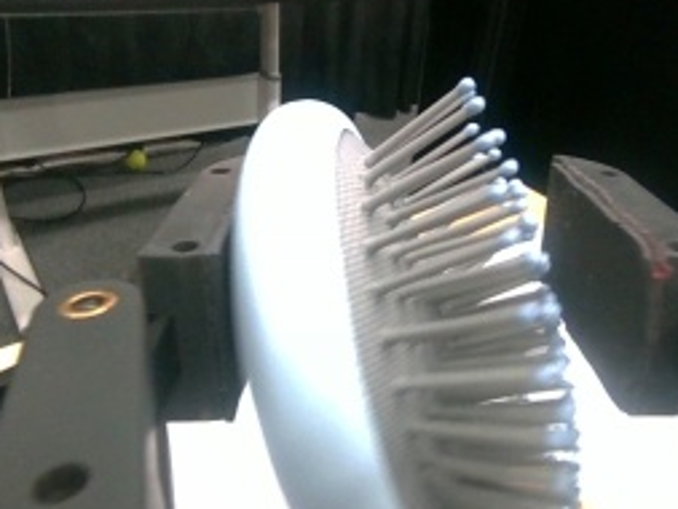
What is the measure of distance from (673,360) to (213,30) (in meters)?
1.871

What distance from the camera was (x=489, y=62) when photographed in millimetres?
1370

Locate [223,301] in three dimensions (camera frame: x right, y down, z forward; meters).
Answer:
(-0.016, 0.007, 0.084)

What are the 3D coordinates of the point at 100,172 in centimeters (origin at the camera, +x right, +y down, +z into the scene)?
(-78.4, -27.1, 197.6)

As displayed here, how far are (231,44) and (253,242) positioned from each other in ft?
6.133

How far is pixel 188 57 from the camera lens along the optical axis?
1.776m

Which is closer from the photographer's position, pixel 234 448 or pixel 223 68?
pixel 234 448

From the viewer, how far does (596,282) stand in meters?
0.092

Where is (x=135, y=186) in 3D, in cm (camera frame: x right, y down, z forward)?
(-65.2, -22.1, 192.1)

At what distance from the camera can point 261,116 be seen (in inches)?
69.27

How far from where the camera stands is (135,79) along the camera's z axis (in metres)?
1.727

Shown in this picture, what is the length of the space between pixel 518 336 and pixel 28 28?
5.657 ft

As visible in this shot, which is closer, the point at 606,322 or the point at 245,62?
the point at 606,322

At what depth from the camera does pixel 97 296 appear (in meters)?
0.079

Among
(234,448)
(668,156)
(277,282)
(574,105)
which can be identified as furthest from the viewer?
(574,105)

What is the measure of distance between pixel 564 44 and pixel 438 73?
30.2 centimetres

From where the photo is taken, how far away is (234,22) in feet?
5.828

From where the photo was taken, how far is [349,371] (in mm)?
76

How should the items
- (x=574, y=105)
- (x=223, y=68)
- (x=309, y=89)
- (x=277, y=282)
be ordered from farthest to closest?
(x=309, y=89)
(x=223, y=68)
(x=574, y=105)
(x=277, y=282)

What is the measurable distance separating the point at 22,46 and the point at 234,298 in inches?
67.26

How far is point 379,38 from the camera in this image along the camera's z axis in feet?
7.428
